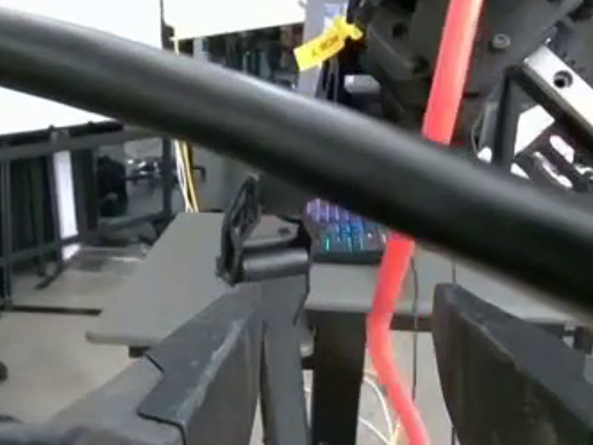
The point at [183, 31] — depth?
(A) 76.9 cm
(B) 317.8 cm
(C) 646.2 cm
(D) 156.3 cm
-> B
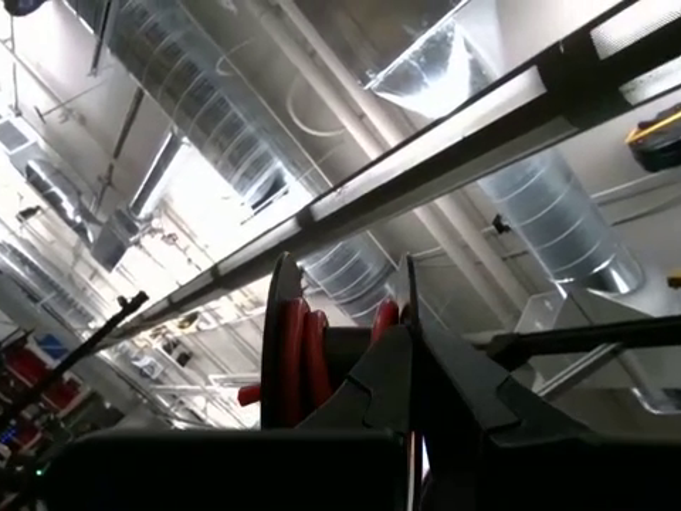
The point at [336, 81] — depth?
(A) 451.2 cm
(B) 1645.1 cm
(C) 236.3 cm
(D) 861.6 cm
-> C
